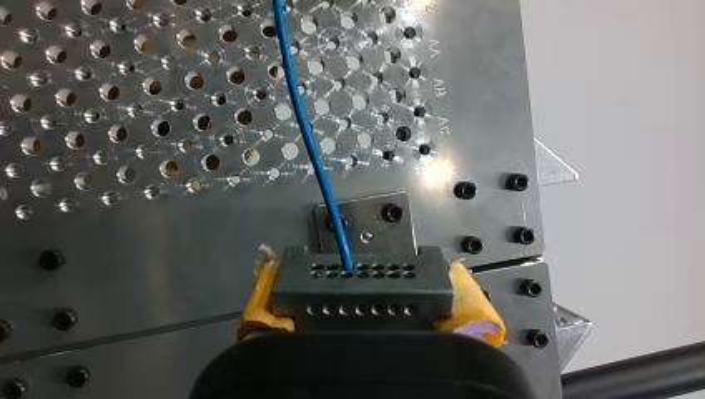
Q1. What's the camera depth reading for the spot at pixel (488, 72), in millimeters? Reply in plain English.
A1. The depth is 265 mm.

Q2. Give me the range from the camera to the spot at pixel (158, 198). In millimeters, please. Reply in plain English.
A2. 247 mm, roughly.

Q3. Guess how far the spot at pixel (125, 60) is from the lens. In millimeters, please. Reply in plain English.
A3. Depth: 239 mm.

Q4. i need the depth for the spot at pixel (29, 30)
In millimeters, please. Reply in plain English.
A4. 231 mm, roughly.

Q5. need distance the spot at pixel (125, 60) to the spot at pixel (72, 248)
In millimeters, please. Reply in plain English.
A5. Roughly 94 mm.

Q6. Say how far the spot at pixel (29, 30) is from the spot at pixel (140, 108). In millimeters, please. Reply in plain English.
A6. It comes to 59 mm.

